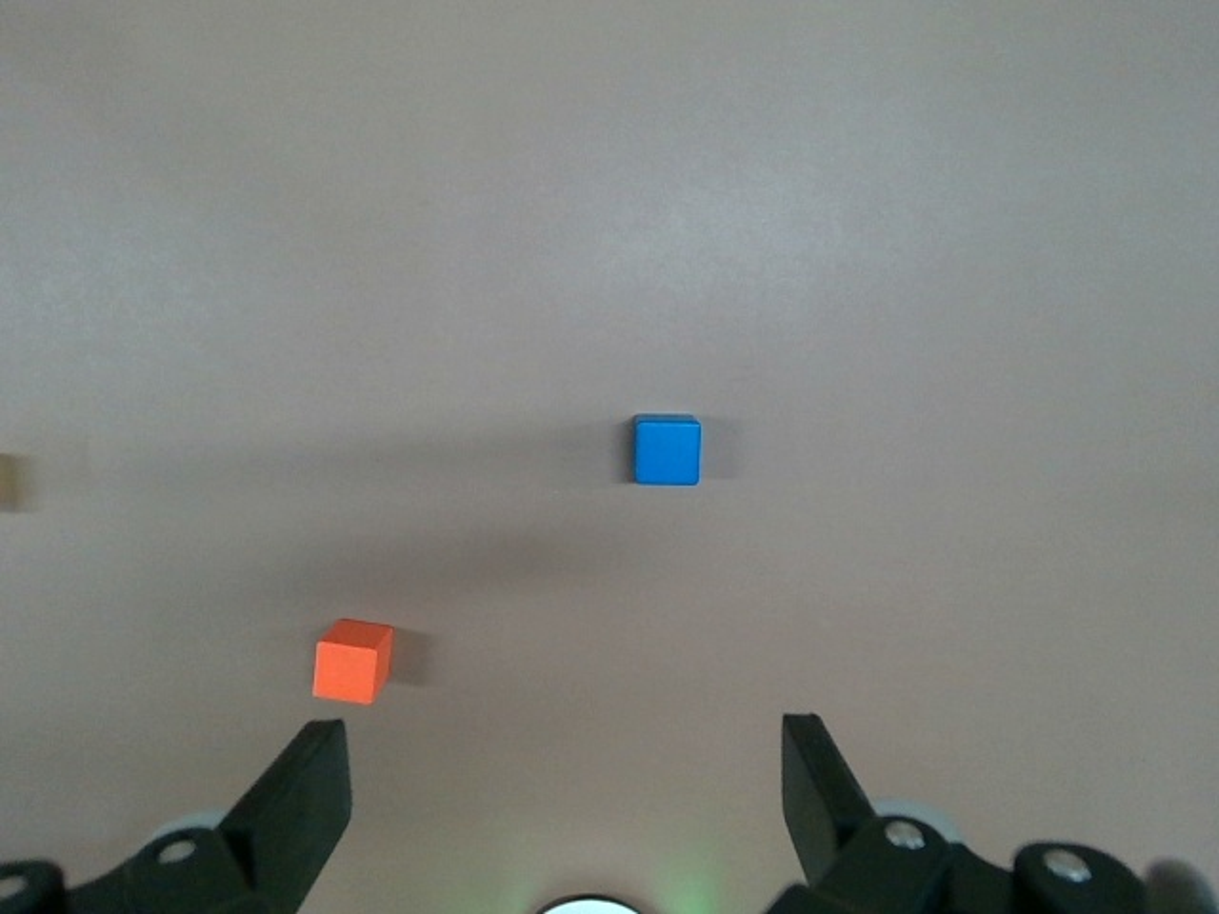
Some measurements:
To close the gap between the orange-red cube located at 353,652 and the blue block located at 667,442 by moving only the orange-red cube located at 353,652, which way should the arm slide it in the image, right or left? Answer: right
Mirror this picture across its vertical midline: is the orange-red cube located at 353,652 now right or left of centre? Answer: right
